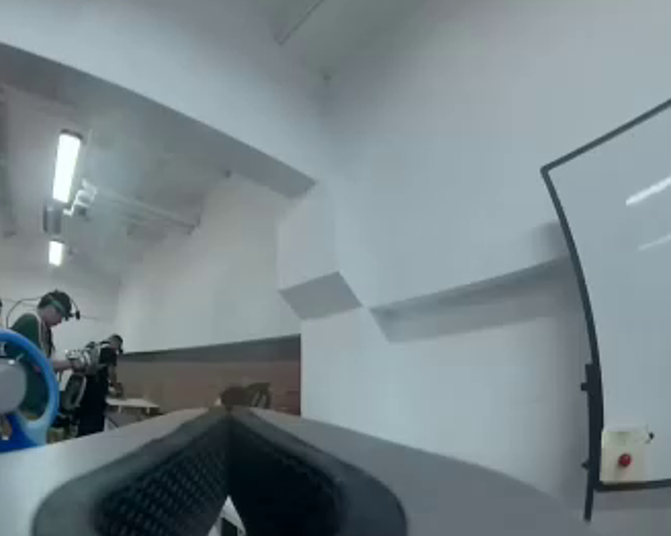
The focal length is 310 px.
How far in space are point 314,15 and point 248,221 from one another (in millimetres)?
1555

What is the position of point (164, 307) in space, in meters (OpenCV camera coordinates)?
(-1.985, 0.503, 3.247)

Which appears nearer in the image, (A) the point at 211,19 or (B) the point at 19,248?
(A) the point at 211,19

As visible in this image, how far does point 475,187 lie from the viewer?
1.229 meters

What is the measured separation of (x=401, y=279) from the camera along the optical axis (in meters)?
1.359

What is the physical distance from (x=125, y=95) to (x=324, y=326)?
53.87 inches

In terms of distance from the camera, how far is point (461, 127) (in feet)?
4.307

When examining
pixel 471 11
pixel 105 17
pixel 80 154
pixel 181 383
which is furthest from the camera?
pixel 181 383

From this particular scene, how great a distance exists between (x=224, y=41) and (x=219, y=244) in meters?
1.718

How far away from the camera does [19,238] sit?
3904mm

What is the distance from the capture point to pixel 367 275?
1.481 m

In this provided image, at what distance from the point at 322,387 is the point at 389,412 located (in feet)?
1.072

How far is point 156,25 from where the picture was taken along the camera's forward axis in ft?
3.409

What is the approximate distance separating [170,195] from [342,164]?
91.34 inches

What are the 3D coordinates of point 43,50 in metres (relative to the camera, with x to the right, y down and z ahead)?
(-0.972, -0.800, 0.618)

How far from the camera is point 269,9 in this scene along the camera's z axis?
1.665 m

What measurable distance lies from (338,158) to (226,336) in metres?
1.512

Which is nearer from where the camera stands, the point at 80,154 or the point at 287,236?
the point at 287,236

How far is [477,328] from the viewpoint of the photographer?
126.2 centimetres

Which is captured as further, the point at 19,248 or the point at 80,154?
the point at 19,248

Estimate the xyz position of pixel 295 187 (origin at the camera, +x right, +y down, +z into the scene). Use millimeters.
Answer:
(-201, -432, 1617)

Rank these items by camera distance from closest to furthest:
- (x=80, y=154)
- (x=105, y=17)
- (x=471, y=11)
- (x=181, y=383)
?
(x=105, y=17) → (x=471, y=11) → (x=80, y=154) → (x=181, y=383)

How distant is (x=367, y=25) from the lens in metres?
1.699
